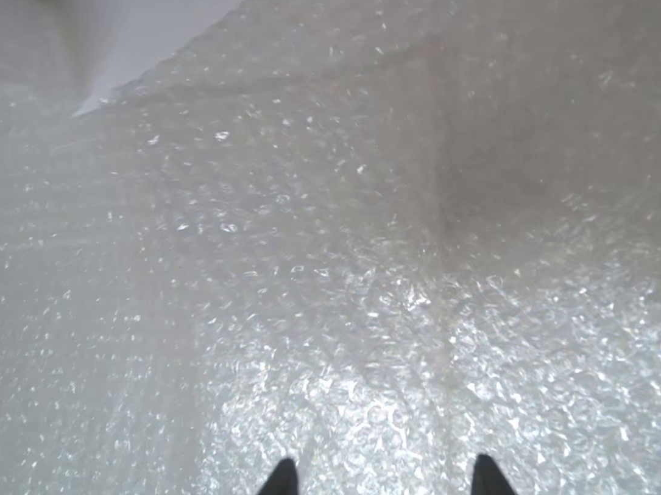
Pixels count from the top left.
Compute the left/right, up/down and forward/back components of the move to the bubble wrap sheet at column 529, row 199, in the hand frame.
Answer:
The displacement from the fingertips to the bubble wrap sheet in the end-effector frame is 5.5 centimetres right, 3.6 centimetres up and 8.1 centimetres forward.
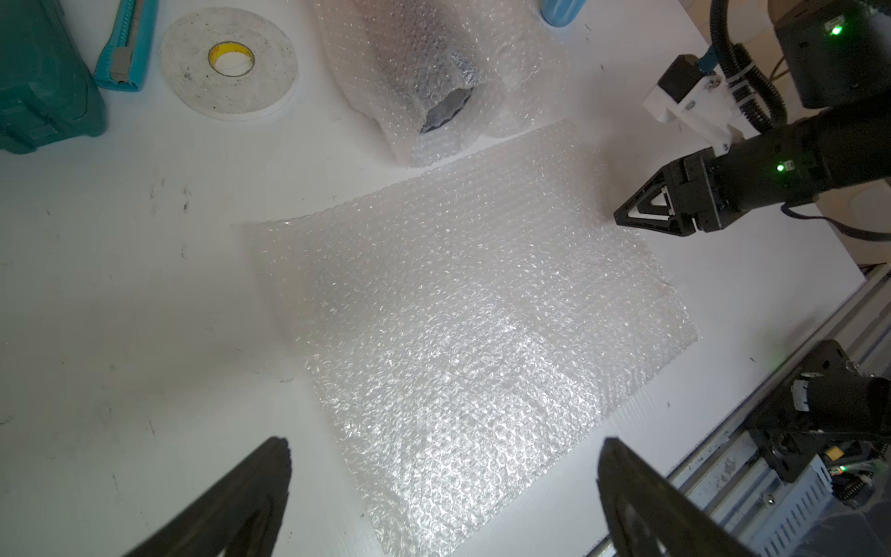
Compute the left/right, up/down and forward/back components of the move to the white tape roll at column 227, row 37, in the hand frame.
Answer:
The displacement from the fingertips to the white tape roll in the end-effector frame is 22.3 centimetres left, 14.9 centimetres up and 32.6 centimetres forward.
